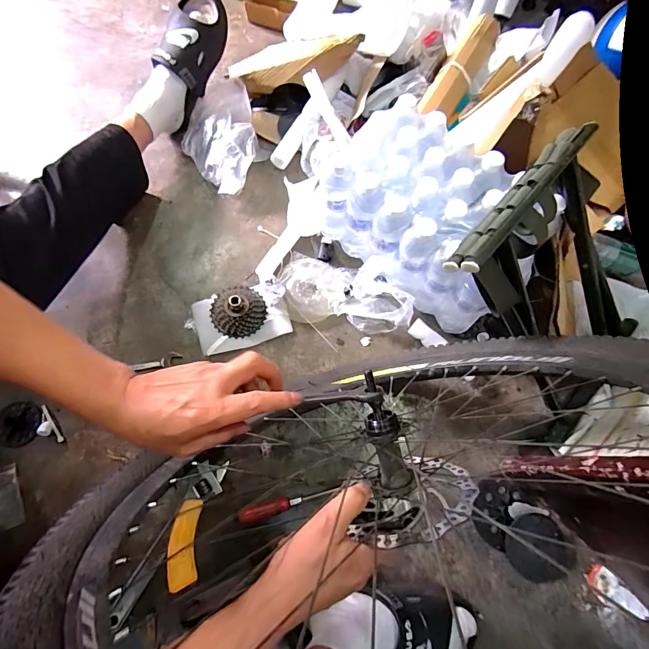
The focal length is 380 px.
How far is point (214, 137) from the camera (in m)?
0.802
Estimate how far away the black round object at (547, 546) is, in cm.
64.8
